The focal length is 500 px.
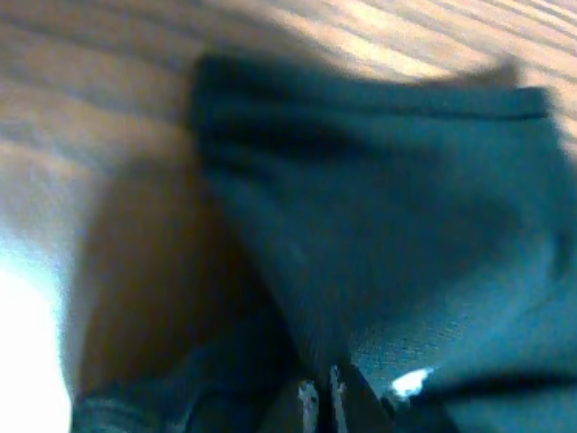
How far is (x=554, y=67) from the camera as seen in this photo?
0.229 metres

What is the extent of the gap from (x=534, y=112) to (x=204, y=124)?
0.490ft

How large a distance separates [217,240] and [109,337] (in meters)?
0.047

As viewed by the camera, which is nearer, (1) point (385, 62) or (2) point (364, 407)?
(2) point (364, 407)

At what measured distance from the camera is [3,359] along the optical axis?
0.519 feet

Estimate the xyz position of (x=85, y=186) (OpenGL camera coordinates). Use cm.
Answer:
(-6.2, 0.9, -15.9)

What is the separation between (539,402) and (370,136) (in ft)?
0.545

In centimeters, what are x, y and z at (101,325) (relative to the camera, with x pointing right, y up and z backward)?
(-6.0, -3.5, -16.8)

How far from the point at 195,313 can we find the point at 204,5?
0.104 meters

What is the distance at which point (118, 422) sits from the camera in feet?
0.536

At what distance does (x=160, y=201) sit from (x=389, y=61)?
102mm

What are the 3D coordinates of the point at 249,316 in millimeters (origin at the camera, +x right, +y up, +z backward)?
(-14, -37, -188)

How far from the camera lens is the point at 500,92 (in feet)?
0.702

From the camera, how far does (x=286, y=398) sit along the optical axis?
77 mm

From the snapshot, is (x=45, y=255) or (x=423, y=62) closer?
(x=45, y=255)

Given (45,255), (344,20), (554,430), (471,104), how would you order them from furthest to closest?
1. (554,430)
2. (471,104)
3. (344,20)
4. (45,255)

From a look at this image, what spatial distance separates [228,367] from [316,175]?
7.5cm

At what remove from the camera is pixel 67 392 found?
0.548ft

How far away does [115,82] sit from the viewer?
0.157 m

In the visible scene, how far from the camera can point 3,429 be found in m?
0.162

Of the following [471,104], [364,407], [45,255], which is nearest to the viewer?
[364,407]

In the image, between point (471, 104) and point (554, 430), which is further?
point (554, 430)

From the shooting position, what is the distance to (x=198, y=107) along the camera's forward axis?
0.168 metres
